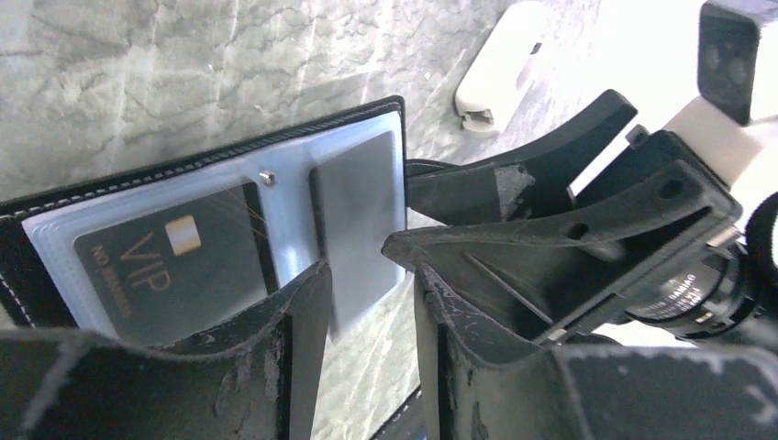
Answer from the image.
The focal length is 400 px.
Horizontal alignment with the card holder seen at <150, 249> requires moving which way, left or right? Answer: left
What's the range from the camera to the card holder seen at <150, 249>? Answer: 122 mm
What is the distance that the fingertips are from the black VIP card seen at <179, 263>? Answer: 66 mm
